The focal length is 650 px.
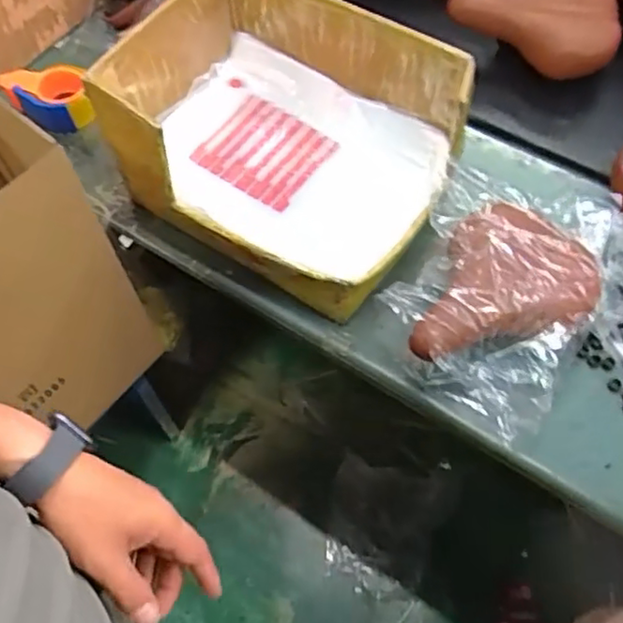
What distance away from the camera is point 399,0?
43.54 inches

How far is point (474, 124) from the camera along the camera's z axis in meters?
1.01

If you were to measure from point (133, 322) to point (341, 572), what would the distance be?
0.72 meters

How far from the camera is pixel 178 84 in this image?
915 millimetres

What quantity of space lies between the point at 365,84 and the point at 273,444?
0.88m

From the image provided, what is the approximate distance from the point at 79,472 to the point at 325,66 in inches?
27.52

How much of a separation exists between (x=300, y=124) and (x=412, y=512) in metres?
0.86

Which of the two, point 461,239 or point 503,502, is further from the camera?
point 503,502

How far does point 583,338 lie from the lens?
0.81m

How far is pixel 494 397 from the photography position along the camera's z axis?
779 mm

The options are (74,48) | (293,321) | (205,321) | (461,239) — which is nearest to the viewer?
(461,239)

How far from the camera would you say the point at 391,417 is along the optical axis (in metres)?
1.50

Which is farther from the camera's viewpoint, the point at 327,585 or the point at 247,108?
the point at 327,585

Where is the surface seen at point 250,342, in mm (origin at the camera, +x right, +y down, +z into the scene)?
(-147, 75, 1550)

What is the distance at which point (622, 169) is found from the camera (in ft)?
2.97

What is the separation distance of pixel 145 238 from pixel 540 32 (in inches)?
26.33

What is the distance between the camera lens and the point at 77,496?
0.43 meters

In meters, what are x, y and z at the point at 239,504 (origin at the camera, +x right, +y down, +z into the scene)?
(-0.161, 0.431, 1.451)

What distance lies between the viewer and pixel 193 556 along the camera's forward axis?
480 mm

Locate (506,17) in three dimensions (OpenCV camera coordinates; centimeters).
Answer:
(29.8, -45.1, 100.6)

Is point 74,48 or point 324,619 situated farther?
point 324,619

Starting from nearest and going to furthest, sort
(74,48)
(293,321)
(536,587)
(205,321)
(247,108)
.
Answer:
(293,321)
(247,108)
(74,48)
(536,587)
(205,321)

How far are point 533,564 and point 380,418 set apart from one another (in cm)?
42.9
